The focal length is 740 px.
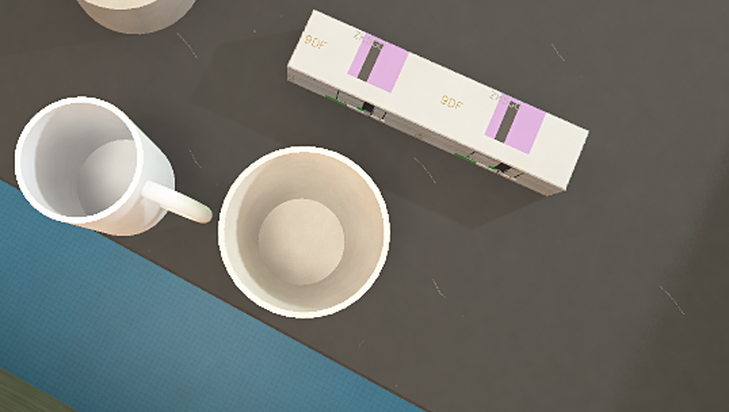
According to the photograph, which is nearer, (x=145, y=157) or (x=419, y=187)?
(x=145, y=157)

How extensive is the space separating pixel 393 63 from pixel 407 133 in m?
0.054

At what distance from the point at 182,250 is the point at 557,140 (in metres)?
0.259

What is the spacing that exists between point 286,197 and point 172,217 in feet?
0.263

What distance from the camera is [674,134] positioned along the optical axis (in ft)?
1.758

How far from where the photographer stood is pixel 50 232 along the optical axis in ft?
3.684

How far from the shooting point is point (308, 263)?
0.497 metres

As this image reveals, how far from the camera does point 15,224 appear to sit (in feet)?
3.670

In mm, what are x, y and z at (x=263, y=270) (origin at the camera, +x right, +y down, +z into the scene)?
(-66, 42, 475)

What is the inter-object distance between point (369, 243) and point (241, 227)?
77 mm

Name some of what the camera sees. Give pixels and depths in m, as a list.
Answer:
- cup [304,232]: 0.499 m
- box [436,105]: 0.485 m

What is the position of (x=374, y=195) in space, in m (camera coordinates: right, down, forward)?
(0.005, -0.005, 0.401)

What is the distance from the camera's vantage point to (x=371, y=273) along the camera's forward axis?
39.7 cm

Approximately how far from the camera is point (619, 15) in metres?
0.541

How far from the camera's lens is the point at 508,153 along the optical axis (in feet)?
1.594

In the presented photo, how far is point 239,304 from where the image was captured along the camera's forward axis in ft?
1.620
